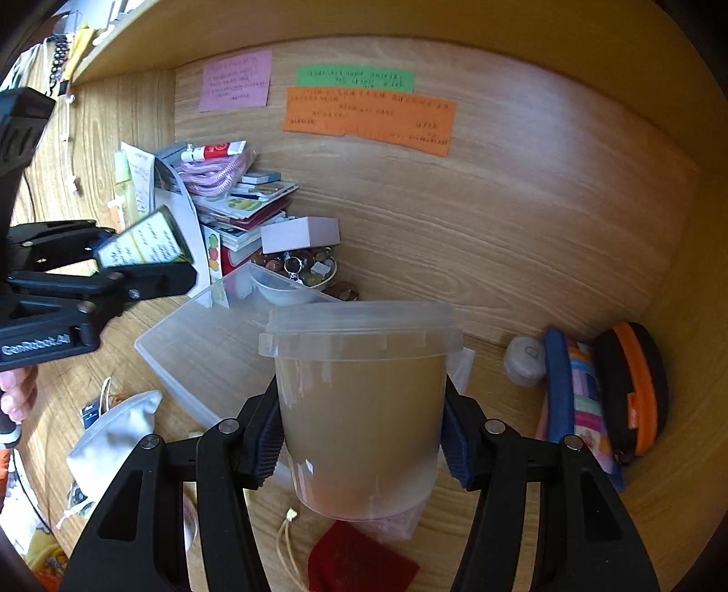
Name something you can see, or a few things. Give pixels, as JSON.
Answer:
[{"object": "clear bin", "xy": [205, 346]}, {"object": "bench", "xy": [510, 554]}]

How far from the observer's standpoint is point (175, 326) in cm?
22.4

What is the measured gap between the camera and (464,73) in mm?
194

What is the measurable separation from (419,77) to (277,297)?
288 millimetres

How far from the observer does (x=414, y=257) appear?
33.4 cm

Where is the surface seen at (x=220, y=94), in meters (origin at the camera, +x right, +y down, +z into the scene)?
(-0.206, -0.308, 0.292)

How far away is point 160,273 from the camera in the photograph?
11.3 centimetres

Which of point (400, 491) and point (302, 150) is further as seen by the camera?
point (302, 150)

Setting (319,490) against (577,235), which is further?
(577,235)

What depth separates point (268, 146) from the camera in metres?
0.323

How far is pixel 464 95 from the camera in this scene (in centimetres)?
20.9

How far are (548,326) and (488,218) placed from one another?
0.531ft

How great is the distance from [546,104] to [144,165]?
1.353 feet

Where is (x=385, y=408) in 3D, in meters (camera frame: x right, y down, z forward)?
(0.007, 0.030, 0.076)

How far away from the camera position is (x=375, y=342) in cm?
7.4

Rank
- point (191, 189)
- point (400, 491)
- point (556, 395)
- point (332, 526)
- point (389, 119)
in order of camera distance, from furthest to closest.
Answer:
point (191, 189) > point (389, 119) > point (556, 395) > point (332, 526) > point (400, 491)

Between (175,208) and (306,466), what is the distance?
32.3 cm

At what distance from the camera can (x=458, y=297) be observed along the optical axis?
0.338 metres
